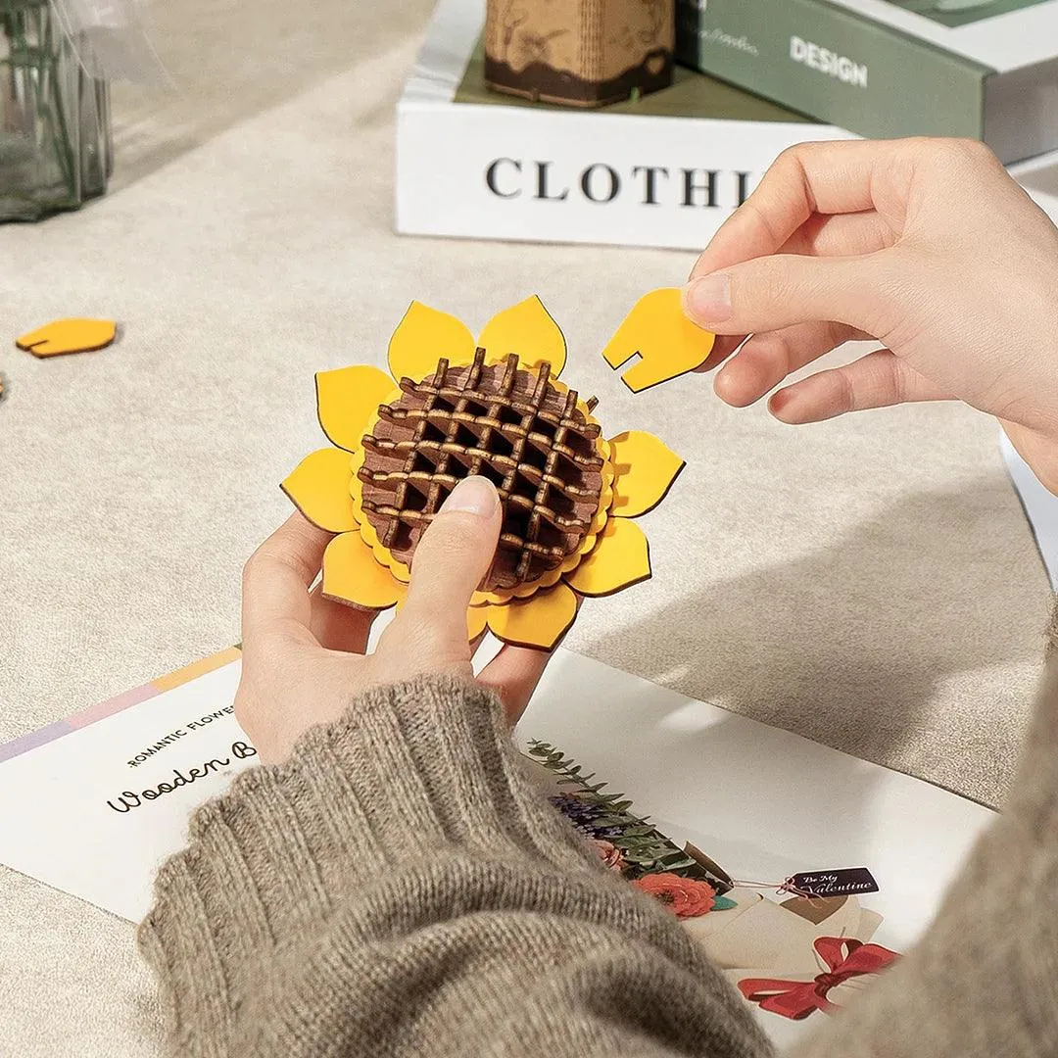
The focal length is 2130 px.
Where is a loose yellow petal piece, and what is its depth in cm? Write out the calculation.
Pixel: (658, 341)
Endpoints: (621, 375), (687, 318)
Apparent span = √((687 − 621)² + (375 − 318)²) = 87 px
Physical span ≈ 2.5 cm
Distance from the camera = focal length × physical span ÷ apparent span = 2130 × 2.5 ÷ 87 = 61.2 cm
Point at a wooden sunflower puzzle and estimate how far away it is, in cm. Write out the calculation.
Pixel: (498, 444)
Endpoints: (307, 456), (672, 481)
Apparent span = √((672 − 307)² + (481 − 456)²) = 366 px
Physical span ≈ 10.2 cm
Distance from the camera = focal length × physical span ÷ apparent span = 2130 × 10.2 ÷ 366 = 59.4 cm
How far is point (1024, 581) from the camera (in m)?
0.731
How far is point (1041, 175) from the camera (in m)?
0.903
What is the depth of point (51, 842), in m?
0.607
